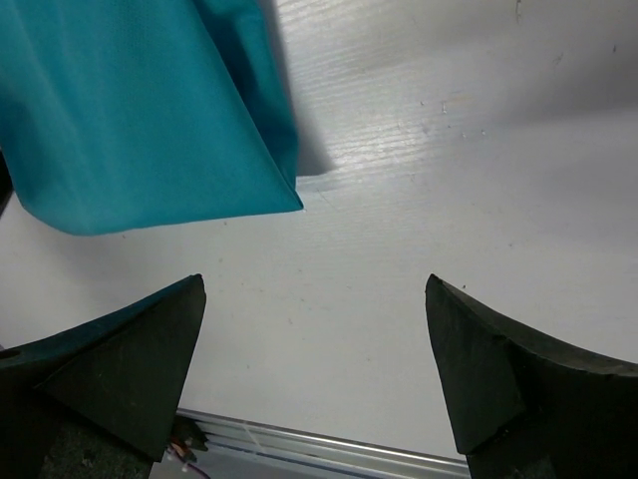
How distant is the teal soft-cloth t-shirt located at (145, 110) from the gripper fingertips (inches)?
5.9
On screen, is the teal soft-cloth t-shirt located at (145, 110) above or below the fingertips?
above
